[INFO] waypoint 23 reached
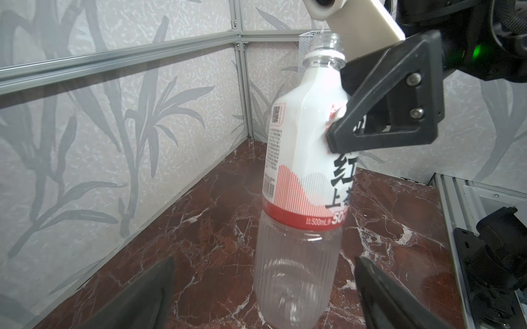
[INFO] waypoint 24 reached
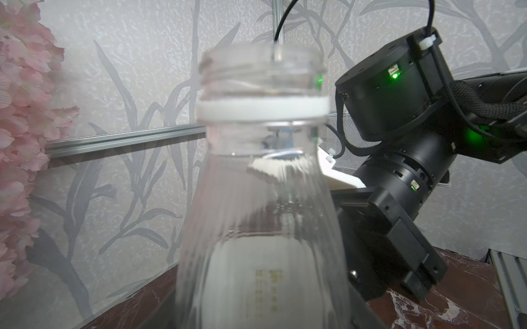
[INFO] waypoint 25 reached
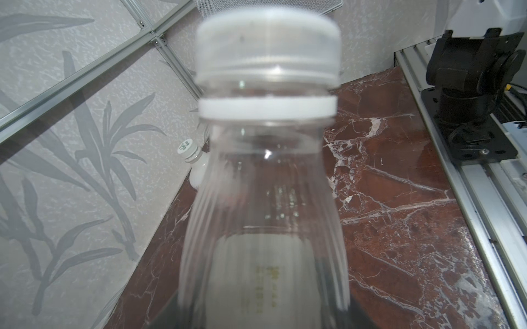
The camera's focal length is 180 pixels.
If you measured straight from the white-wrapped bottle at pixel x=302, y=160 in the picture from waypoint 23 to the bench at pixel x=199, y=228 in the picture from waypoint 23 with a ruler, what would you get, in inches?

18.2

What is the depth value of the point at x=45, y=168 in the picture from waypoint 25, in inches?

16.8

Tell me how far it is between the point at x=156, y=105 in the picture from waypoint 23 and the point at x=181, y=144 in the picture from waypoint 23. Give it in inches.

5.5

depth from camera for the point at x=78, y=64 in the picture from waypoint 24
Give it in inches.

15.8

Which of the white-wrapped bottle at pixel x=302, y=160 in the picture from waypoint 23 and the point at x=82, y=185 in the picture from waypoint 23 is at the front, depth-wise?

white-wrapped bottle at pixel x=302, y=160 in the picture from waypoint 23

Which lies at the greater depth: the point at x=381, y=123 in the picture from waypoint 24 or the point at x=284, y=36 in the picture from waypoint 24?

point at x=284, y=36 in the picture from waypoint 24

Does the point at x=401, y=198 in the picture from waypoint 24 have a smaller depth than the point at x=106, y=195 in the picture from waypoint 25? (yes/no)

Yes.

